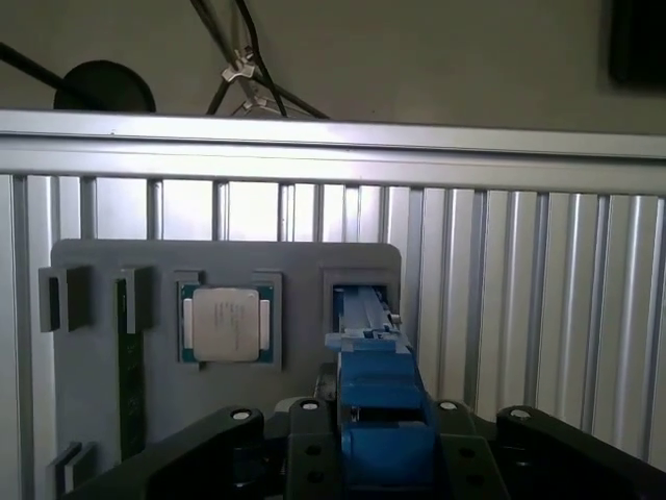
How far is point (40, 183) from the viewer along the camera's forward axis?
0.25m

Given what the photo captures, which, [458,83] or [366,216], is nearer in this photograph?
[366,216]

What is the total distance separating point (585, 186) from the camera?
0.879ft

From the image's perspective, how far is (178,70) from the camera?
1.07 metres

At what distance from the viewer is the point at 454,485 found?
78 millimetres

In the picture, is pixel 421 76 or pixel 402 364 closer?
pixel 402 364

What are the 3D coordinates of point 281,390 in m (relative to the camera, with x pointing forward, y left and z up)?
(0.247, 0.031, -0.081)

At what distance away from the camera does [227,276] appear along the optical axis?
0.804 ft

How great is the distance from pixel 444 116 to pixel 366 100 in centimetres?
21.1

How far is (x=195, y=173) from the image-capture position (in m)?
0.25

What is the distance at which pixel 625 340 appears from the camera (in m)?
0.27

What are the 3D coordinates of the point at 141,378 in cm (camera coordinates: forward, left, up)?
(24.5, 11.4, -7.3)

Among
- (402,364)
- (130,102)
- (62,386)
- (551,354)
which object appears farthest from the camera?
(130,102)

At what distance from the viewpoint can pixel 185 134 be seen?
0.25 meters

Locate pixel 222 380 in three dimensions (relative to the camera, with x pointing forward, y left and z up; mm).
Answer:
(247, 66, -75)

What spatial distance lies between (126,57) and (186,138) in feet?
3.39

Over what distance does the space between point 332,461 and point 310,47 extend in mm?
1149

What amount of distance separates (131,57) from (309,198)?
1.07 m

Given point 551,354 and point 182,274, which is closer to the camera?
point 182,274

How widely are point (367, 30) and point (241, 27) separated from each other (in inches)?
12.96

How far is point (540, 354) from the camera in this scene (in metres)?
0.27

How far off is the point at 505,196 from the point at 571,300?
0.08m

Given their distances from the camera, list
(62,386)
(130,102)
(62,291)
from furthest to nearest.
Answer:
(130,102) > (62,386) > (62,291)
